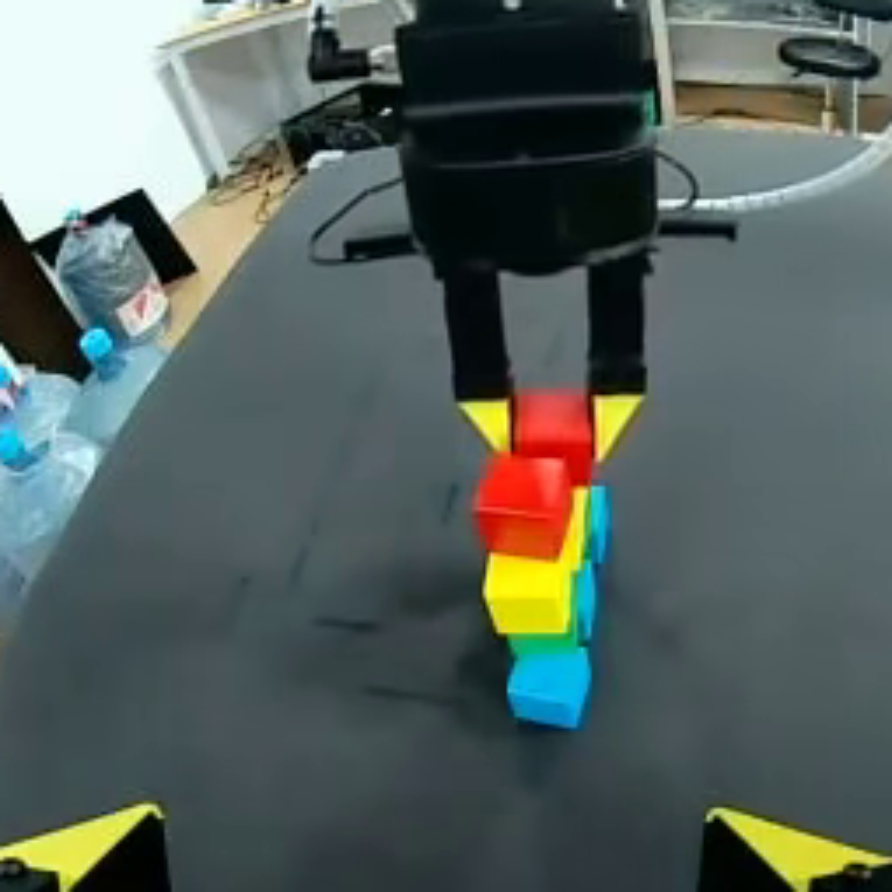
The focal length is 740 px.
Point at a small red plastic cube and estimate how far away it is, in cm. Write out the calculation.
Pixel: (522, 501)
Opposite edges: (518, 553), (527, 459)
Span in pixels = sqrt((527 - 518)**2 + (553 - 459)**2) = 94 px
Actual span ~ 3.6 cm
Distance = focal length * actual span / span in pixels = 740 * 3.6 / 94 = 28.3 cm
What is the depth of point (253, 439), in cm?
52.1
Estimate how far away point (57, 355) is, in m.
1.845
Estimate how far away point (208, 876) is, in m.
0.332
